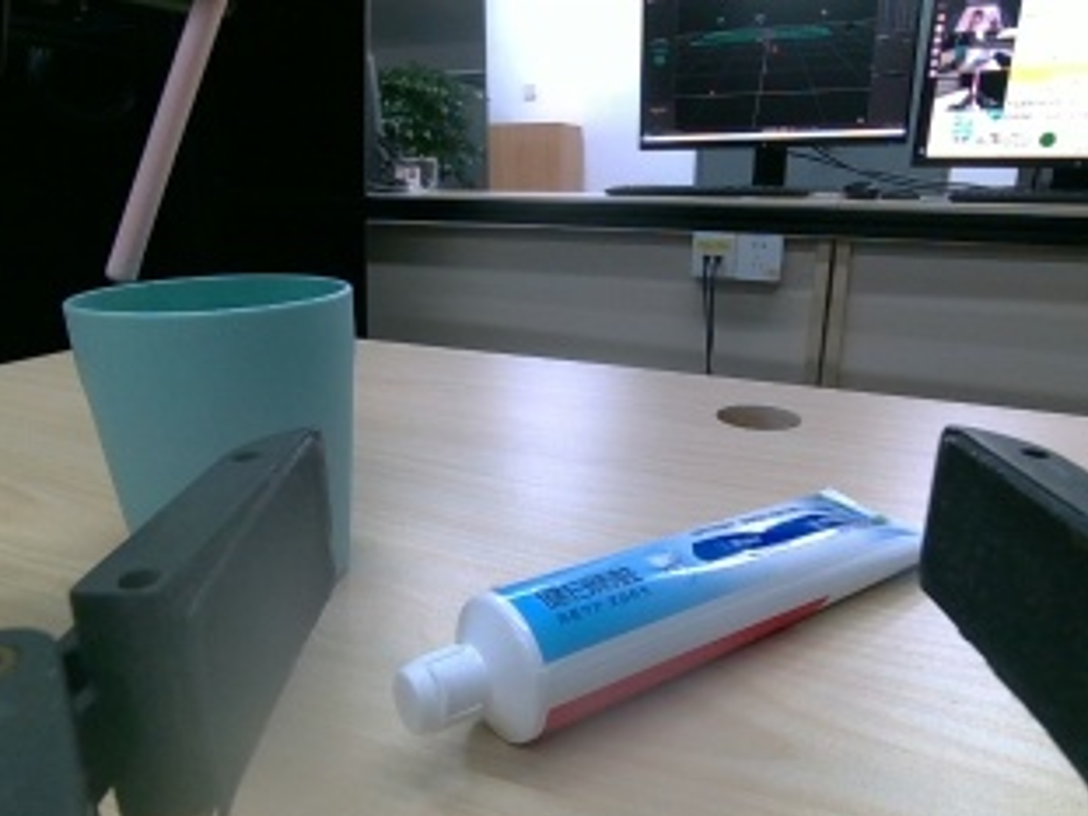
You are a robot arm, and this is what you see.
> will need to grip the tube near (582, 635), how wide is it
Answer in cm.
Around 3.5 centimetres across.
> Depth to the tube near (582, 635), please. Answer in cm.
About 18.5 centimetres.
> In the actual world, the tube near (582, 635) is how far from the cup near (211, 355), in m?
Approximately 0.127 metres.
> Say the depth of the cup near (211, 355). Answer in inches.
The cup near (211, 355) sits about 8.3 inches away.
